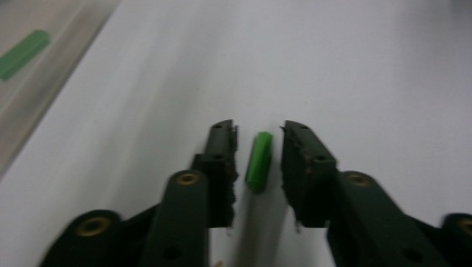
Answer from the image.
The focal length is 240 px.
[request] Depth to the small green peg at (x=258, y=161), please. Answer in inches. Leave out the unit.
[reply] 4.2
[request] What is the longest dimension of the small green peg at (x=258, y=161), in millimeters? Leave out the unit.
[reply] 28
